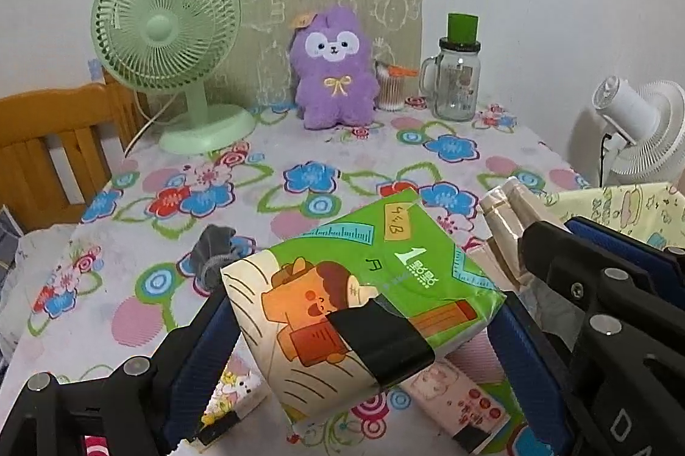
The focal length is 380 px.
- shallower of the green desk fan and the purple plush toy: The green desk fan.
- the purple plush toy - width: 12.7 cm.
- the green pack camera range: 10.1 cm.
